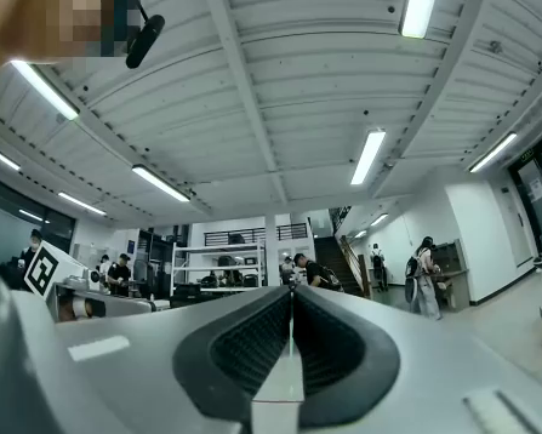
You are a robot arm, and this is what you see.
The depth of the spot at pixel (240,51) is 3.9 feet.
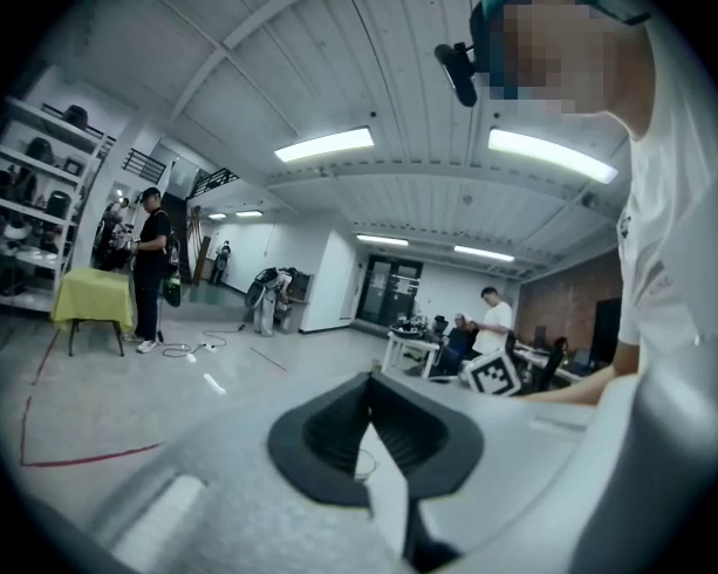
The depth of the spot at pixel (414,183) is 8.0 feet.
